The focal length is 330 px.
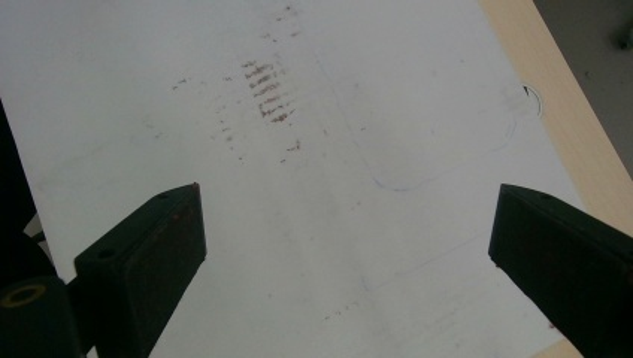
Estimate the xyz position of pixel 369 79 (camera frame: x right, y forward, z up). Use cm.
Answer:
(5.8, 34.6, 10.7)

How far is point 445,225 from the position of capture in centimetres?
33.0

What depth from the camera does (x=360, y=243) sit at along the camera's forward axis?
1.044 feet

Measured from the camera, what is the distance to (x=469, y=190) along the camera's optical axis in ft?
1.111

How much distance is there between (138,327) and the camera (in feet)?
0.208

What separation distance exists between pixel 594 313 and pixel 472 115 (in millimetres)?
324

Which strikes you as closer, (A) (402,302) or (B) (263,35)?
(A) (402,302)

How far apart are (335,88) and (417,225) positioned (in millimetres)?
165

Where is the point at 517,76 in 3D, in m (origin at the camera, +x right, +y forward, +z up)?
(0.230, 0.365, 0.117)

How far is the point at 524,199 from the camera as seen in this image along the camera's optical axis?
8.4cm

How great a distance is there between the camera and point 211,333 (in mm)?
293

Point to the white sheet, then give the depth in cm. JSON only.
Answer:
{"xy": [314, 194], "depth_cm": 32.1}

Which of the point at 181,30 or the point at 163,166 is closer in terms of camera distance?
the point at 163,166

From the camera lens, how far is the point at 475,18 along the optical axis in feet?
1.217

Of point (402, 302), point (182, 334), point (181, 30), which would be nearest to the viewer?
point (182, 334)

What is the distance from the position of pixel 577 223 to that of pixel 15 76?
436 millimetres

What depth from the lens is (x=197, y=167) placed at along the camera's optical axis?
0.314 metres
